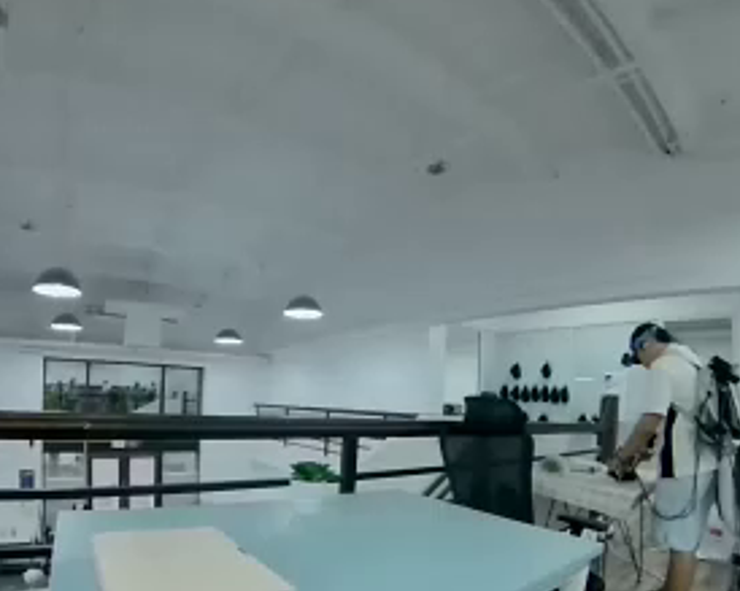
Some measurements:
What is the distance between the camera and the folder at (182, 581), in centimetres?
about 42.0 cm
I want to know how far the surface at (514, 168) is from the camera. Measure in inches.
about 169.7 in
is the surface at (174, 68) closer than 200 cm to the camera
no
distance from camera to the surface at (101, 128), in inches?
about 128.6 in
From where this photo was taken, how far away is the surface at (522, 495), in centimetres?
about 170.0 cm
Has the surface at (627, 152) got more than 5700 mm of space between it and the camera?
no
